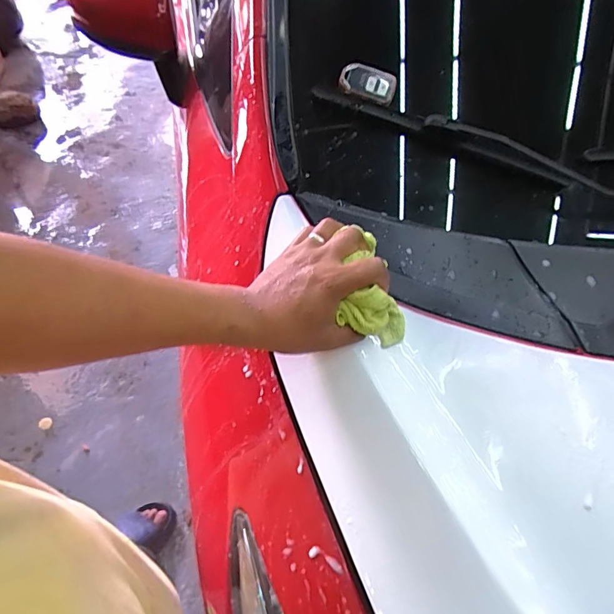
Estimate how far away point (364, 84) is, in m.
0.560
